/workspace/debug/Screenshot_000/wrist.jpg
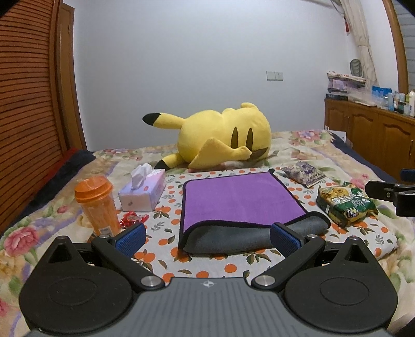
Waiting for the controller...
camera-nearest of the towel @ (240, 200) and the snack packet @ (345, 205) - The snack packet
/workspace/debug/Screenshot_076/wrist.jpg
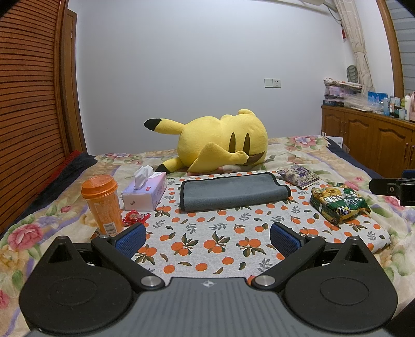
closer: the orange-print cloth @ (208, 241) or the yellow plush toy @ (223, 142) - The orange-print cloth
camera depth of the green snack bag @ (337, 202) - 38 cm
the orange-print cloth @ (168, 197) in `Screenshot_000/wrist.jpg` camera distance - 53 cm
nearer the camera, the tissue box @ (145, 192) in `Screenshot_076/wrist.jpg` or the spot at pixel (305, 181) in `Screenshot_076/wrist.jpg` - The tissue box @ (145, 192) in `Screenshot_076/wrist.jpg`
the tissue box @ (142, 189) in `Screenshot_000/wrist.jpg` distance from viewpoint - 46 cm
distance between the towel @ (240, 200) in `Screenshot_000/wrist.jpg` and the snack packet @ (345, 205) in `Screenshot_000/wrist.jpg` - 26 cm
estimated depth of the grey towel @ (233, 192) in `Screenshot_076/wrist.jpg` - 53 cm
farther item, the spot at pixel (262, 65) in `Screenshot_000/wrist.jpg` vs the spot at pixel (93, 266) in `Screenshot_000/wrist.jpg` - The spot at pixel (262, 65) in `Screenshot_000/wrist.jpg`
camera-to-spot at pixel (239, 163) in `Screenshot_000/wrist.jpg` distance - 76 cm
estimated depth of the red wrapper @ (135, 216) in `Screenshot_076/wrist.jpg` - 44 cm
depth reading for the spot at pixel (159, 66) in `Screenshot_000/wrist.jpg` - 148 cm
